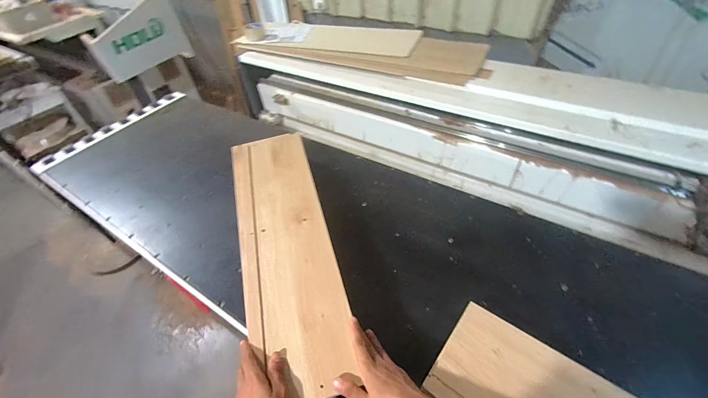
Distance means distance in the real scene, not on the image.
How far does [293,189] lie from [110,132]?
0.946 m

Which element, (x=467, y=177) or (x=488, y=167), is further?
(x=467, y=177)

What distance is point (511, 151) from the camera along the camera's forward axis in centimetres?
97.8

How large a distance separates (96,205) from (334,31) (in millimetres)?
1153

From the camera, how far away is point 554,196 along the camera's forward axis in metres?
0.998

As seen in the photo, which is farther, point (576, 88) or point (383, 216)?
point (576, 88)

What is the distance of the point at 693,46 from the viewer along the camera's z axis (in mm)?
1197

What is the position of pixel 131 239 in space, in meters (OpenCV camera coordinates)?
(-0.587, 0.107, 0.787)

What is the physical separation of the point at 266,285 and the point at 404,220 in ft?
1.255

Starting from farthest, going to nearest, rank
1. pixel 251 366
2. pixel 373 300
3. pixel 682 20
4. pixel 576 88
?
pixel 682 20 > pixel 576 88 > pixel 373 300 > pixel 251 366

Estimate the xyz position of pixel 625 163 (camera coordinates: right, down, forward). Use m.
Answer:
(0.779, -0.101, 0.858)

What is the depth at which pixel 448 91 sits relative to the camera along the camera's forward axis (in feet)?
3.217

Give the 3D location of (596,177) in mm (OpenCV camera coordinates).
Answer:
(719, -64, 885)

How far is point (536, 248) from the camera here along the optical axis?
70.4 centimetres

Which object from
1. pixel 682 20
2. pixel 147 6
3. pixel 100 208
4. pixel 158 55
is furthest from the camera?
pixel 158 55

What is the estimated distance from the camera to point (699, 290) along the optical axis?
1.934 feet

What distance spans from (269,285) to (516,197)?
0.927 metres

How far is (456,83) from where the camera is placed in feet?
3.359

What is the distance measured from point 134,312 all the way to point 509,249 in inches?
71.32

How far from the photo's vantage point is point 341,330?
499 mm

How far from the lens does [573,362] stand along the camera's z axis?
474 mm

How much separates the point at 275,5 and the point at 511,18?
1.499 metres

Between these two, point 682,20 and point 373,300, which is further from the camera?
point 682,20
